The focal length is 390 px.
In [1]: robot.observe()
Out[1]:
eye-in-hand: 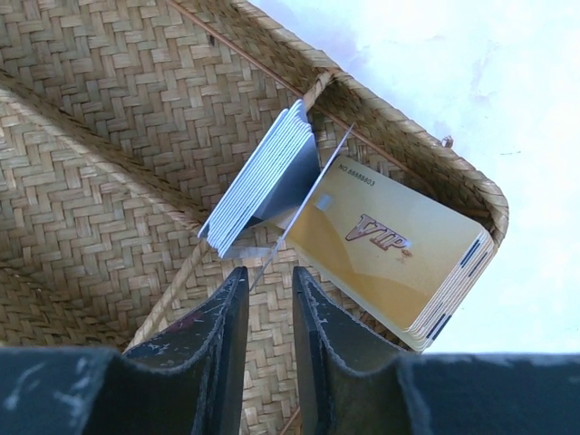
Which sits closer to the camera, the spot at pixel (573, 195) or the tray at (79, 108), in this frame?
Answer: the tray at (79, 108)
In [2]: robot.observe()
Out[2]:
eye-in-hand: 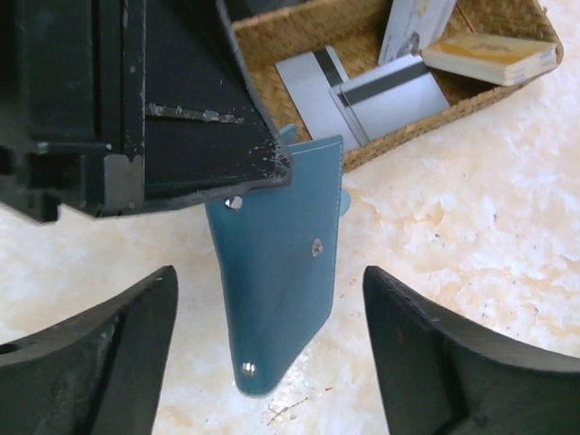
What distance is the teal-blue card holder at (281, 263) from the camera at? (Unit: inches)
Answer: 6.6 inches
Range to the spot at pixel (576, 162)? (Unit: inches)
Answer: 14.6 inches
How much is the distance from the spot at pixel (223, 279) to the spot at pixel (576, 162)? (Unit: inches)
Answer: 14.7 inches
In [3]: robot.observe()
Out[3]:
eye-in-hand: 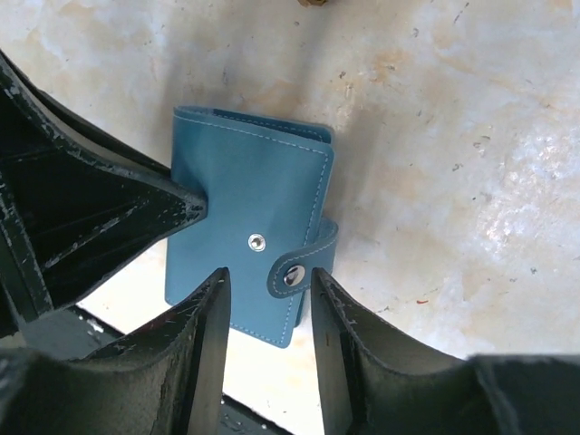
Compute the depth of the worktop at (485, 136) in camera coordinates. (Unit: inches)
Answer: 6.1 inches
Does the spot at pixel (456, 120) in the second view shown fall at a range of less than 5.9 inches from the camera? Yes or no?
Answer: no
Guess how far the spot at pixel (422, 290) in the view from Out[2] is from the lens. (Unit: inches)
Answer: 12.0 inches
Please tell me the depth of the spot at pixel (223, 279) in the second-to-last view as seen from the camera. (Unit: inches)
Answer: 6.0 inches
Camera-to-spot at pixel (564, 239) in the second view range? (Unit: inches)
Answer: 13.8 inches
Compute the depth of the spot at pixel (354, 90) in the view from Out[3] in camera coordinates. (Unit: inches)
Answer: 6.5 inches
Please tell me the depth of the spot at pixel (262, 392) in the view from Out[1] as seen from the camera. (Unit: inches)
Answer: 8.9 inches
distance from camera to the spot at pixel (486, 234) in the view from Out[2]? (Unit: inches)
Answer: 13.0 inches
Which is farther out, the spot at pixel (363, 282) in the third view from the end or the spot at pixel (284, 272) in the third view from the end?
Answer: the spot at pixel (284, 272) in the third view from the end
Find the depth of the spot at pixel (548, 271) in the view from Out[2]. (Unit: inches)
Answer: 13.3 inches
